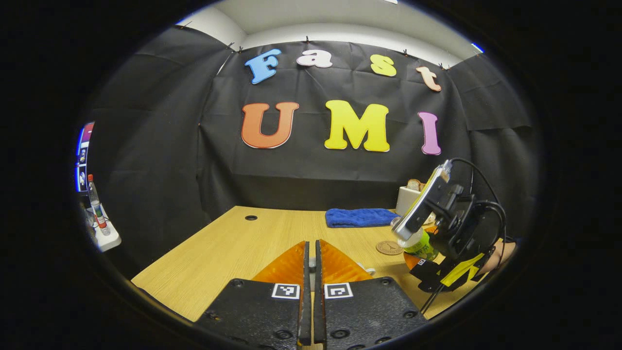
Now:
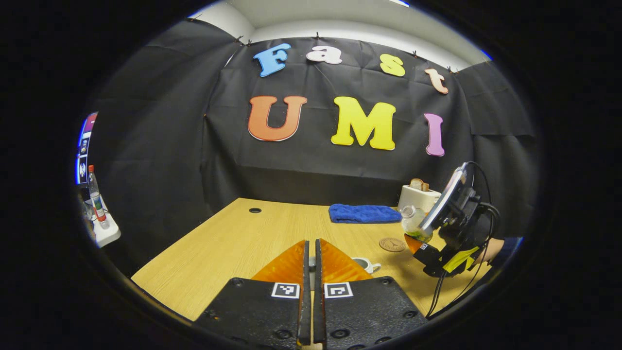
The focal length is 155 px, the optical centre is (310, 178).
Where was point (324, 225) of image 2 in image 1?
[320, 231]
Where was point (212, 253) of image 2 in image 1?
[207, 259]
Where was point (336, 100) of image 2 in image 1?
[328, 104]
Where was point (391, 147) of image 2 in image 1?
[386, 148]
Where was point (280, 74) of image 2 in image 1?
[271, 81]
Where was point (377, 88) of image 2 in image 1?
[369, 89]
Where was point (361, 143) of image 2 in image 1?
[355, 146]
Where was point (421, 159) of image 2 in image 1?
[417, 159]
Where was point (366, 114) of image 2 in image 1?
[359, 117]
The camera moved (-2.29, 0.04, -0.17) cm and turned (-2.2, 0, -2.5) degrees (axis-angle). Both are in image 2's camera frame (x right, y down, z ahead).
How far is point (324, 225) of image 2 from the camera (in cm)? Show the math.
Match in image 1: (320, 231)
Lens distortion: too large to triangulate
Depth ≈ 52.0 cm
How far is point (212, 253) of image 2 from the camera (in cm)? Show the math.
Match in image 1: (207, 259)
Lens distortion: too large to triangulate
Depth ≈ 27.5 cm
